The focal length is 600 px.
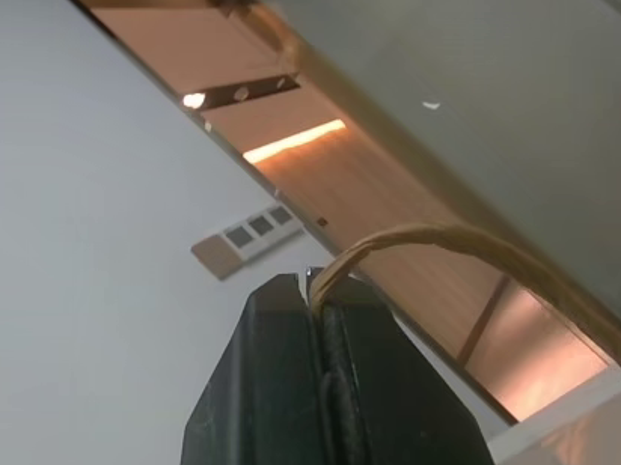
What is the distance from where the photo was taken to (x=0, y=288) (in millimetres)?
861

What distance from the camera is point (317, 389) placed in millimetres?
66

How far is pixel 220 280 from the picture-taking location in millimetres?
1144

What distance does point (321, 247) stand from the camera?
140.4cm

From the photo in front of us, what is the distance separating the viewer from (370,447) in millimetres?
60

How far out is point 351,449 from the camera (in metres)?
0.061

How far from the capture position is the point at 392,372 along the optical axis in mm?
69

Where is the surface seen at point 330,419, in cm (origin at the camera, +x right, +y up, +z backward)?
(0.2, -2.0, -6.4)

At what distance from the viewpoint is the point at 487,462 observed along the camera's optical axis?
64 mm

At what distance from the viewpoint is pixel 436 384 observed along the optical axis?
0.229 feet

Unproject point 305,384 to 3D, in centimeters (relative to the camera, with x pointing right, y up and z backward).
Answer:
(-0.1, -1.7, -6.6)

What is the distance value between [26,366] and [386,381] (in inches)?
33.97

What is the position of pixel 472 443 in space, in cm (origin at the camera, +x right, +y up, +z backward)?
(1.7, -2.3, -6.4)
